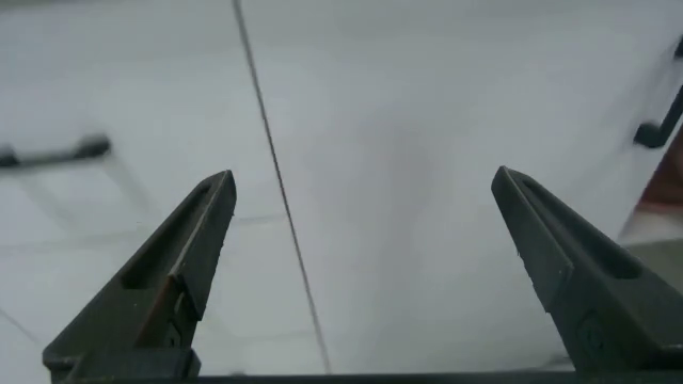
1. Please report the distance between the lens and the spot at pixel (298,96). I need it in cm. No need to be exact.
roughly 27 centimeters
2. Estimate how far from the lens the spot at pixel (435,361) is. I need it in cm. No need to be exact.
roughly 58 centimeters
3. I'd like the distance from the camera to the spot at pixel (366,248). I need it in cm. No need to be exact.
roughly 39 centimeters
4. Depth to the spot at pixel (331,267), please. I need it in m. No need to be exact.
roughly 0.40 meters
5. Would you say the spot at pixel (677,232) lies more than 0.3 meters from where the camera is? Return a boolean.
true
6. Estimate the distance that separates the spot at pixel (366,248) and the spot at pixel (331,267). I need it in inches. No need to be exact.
roughly 2 inches
